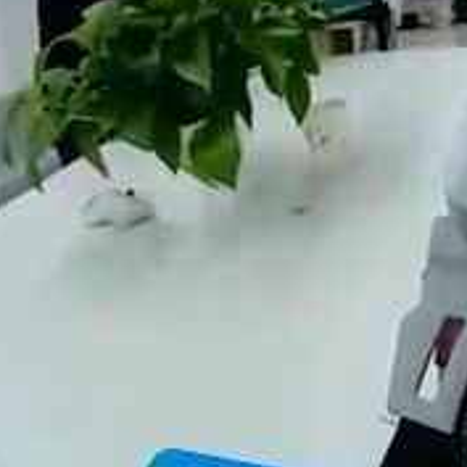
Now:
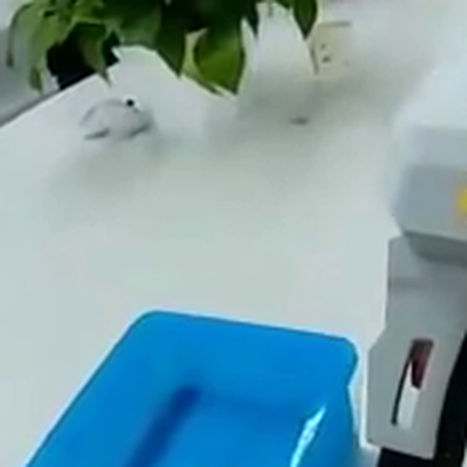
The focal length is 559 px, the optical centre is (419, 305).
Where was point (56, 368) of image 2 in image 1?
out of view
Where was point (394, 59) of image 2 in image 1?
[391, 136]
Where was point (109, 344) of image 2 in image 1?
[128, 463]
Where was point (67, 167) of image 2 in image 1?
[72, 256]
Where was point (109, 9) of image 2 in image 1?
[103, 102]
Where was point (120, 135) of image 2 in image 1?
[122, 225]
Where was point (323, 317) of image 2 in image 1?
[333, 437]
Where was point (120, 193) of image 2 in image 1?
[126, 293]
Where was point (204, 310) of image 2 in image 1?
[217, 428]
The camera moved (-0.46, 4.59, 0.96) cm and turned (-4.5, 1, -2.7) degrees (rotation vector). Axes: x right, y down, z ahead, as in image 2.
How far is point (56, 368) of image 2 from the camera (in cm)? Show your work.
Same point in image 1: out of view, so can't triangulate
Depth ~ 30.9 cm
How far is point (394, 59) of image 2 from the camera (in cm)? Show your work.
Same point in image 1: (391, 136)
Lens distortion: too large to triangulate
Depth ~ 83.1 cm
